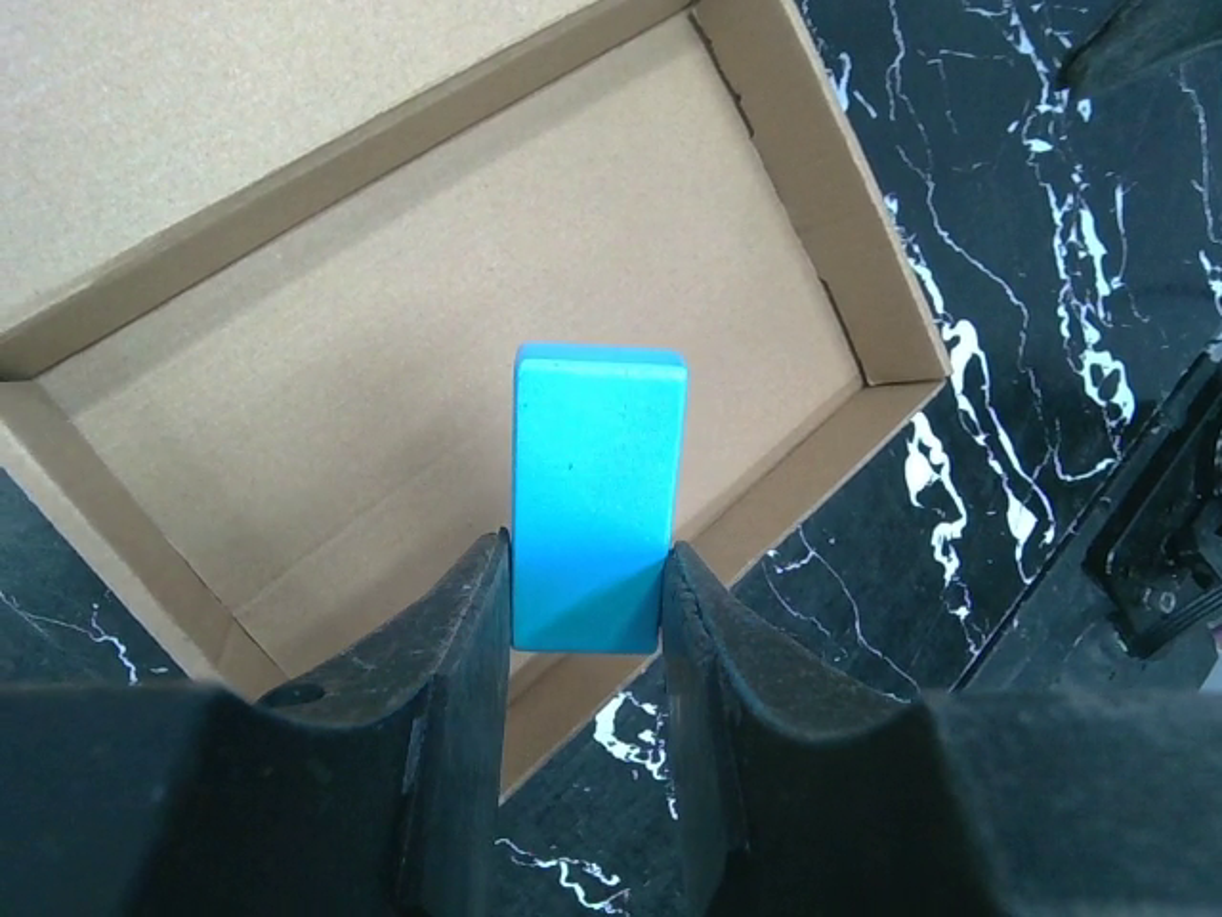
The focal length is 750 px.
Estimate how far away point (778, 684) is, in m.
0.077
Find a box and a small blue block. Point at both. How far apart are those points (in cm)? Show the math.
Box: at (273, 300), depth ≈ 17.0 cm
Small blue block: at (596, 409), depth ≈ 12.5 cm
Difference in the image plane ≈ 7.9 cm
Depth difference = 17.0 - 12.5 = 4.5 cm
Total distance = sqrt(difference in the image plane^2 + depth difference^2) = sqrt(7.9^2 + 4.5^2) = 9.1 cm
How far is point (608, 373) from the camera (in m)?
0.123
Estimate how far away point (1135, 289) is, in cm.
31.7
